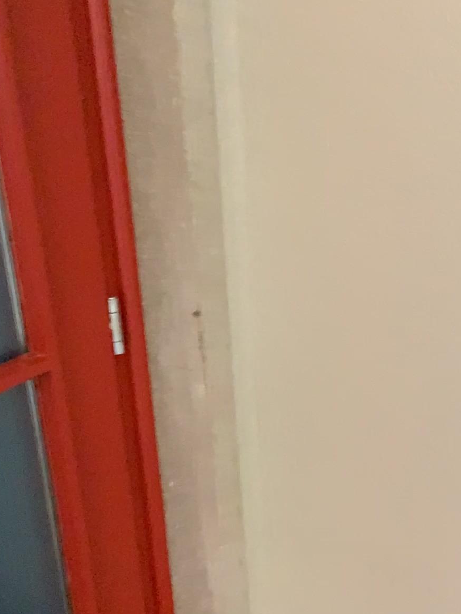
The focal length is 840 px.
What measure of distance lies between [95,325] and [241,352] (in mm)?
282

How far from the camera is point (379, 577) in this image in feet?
4.44

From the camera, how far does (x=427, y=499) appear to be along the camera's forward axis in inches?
49.2

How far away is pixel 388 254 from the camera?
1.17 meters

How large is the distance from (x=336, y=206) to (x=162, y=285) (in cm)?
27

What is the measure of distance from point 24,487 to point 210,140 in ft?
1.85

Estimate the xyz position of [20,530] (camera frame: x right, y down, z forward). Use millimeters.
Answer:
(-307, 327, 1207)

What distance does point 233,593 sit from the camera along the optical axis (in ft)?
5.00

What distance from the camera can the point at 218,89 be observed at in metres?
1.22

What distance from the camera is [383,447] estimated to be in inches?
50.1

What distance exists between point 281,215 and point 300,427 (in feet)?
1.15

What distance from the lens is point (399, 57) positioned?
1.08 metres

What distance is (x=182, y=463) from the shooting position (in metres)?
1.32

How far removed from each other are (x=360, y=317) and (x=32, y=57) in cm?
57

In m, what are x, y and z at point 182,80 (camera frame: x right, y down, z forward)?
(-0.06, -0.30, 1.13)

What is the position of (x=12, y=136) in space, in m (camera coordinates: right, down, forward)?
(-0.26, -0.20, 1.01)

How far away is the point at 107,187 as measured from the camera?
121cm
